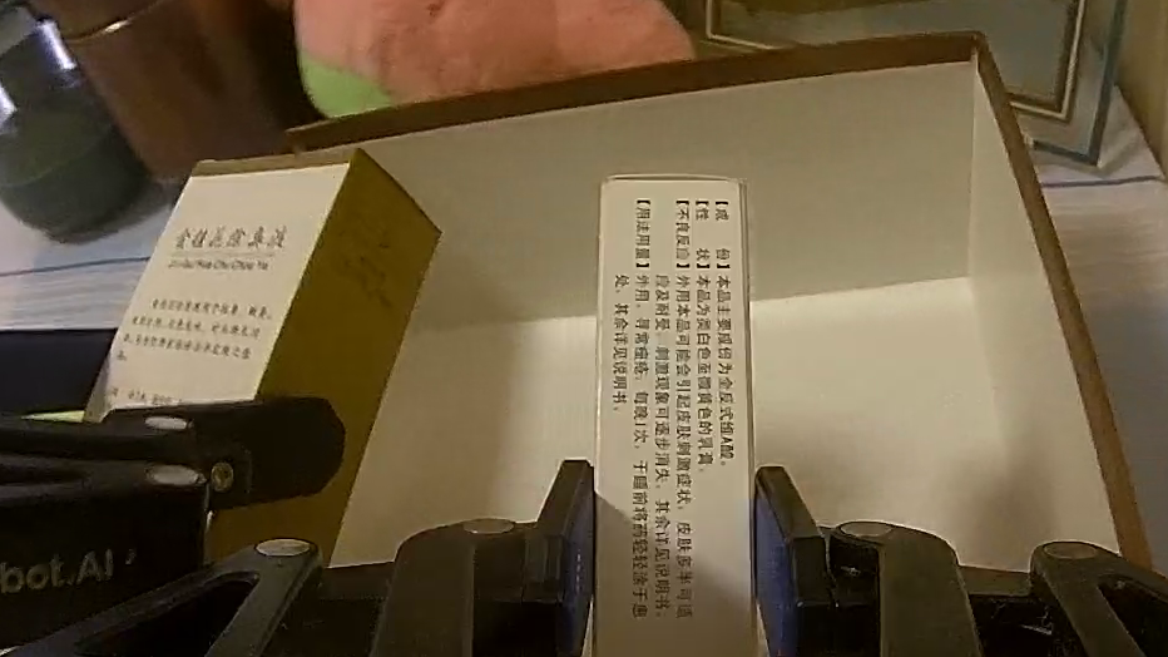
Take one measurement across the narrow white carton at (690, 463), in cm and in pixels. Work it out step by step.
True size ≈ 2.2 cm
Edges: (597, 463), (751, 463)
Size in pixels = 751 - 597 = 154 px
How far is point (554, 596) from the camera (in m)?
0.096
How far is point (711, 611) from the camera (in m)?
0.121
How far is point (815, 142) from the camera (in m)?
0.317
